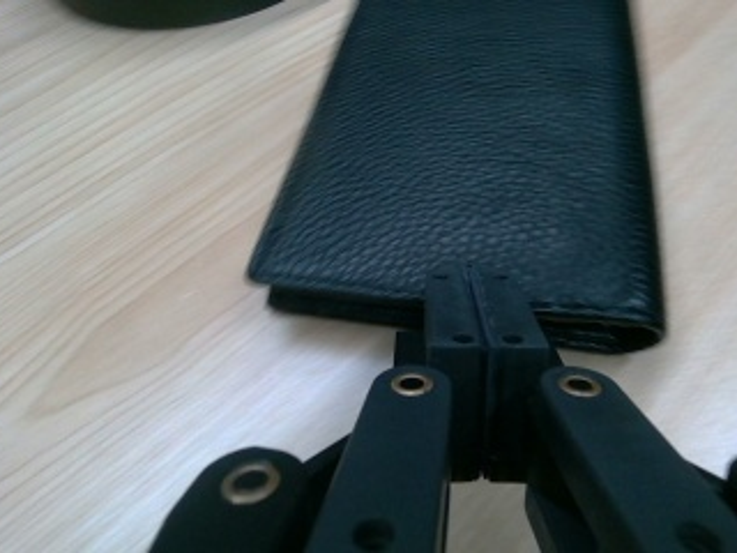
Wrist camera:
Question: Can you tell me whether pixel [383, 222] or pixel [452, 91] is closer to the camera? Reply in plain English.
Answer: Looks like pixel [383, 222].

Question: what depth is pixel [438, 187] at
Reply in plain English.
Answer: I'd say 0.115m.

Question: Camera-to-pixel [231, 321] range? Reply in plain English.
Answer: About 0.134m from the camera.

